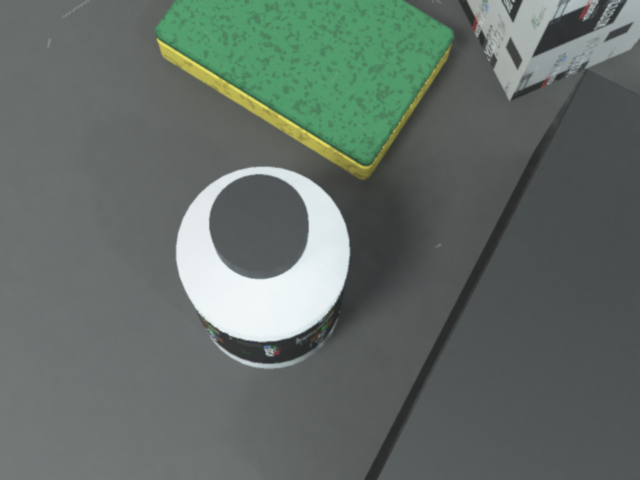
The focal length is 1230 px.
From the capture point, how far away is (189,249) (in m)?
0.40

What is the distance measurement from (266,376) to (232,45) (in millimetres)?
132

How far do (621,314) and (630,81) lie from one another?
0.508 feet

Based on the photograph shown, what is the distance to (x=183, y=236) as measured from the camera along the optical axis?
15.82 inches

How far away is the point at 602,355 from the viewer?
0.39 meters

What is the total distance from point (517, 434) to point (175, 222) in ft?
0.59

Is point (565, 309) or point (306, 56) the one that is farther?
point (306, 56)

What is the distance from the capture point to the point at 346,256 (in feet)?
1.32

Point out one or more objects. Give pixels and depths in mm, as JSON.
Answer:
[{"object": "bottle", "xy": [264, 265], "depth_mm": 364}]

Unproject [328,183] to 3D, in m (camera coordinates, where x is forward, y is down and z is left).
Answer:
(0.503, -0.023, -0.003)

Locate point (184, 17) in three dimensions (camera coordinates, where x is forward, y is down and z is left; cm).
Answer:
(49.0, -8.9, 5.4)

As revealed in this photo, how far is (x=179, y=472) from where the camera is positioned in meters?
0.48

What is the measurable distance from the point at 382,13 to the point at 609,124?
122mm

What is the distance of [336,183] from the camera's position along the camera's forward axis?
0.50 meters

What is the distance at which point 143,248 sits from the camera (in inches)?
19.51

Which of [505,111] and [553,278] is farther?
[505,111]

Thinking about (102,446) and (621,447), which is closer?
(621,447)

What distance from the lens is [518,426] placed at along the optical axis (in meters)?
0.39
